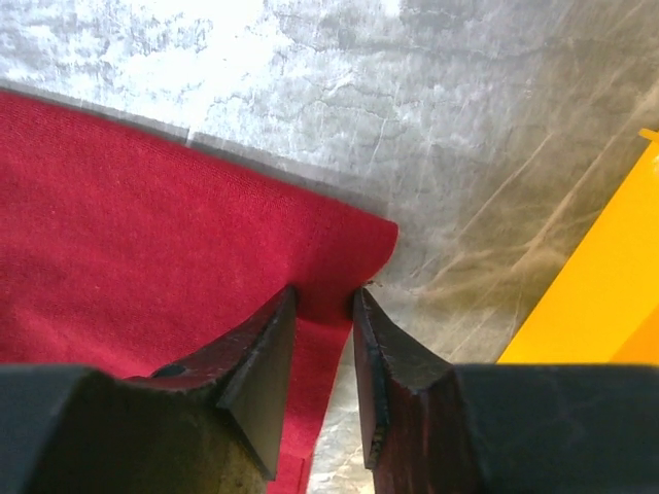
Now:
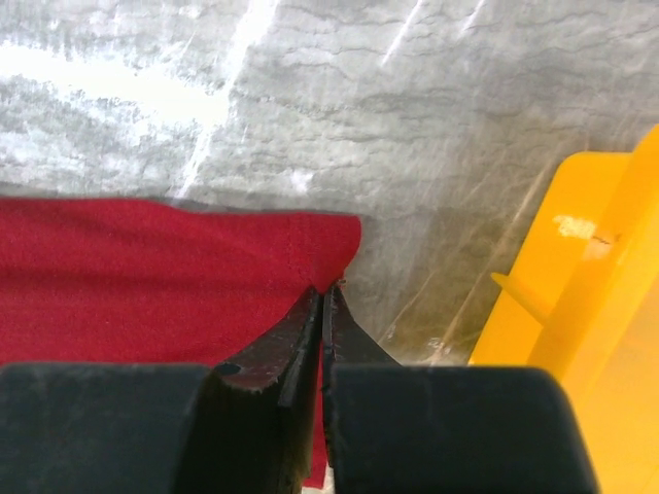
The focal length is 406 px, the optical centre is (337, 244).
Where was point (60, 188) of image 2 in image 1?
[79, 12]
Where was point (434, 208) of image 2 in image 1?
[568, 41]
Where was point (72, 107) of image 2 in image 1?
out of view
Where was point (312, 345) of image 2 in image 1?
on the gripper
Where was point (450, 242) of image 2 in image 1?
[582, 91]
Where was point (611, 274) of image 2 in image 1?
out of view
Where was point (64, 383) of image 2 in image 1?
on the gripper
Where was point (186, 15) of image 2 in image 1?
out of view
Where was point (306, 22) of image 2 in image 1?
out of view
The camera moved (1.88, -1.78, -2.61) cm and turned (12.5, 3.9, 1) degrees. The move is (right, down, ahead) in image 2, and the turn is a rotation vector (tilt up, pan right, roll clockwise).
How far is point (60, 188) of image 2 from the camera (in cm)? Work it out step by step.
In image 1: (79, 12)
Lens distortion: small
Corrected for the turn = (79, 12) rotated by (-12.5, -3.9, -1) degrees = (62, 115)
Shift in y = 115 - 188 = -73 px
Pixels from centre = 115 - 244 = -129 px
Depth = (focal length * move down - pixels from centre * move ahead) / shift = (406 * (-1.78) - (-129) * (-2.61)) / (-73) = (-722.68 - 336.69) / (-73) = -1059.37 / (-73) = 14.5 cm
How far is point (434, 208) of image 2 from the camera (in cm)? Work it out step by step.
In image 1: (568, 41)
Lens distortion: small
Corrected for the turn = (568, 41) rotated by (-12.5, -3.9, -1) degrees = (514, 144)
Shift in x = 514 - 434 = 80 px
Pixels from centre = 514 - 337 = 177 px
Depth = (focal length * move right - pixels from centre * move ahead) / shift = (406 * 1.88 - 177 * (-2.61)) / 80 = (763.28 - (-461.97)) / 80 = 1225.25 / 80 = 15.3 cm
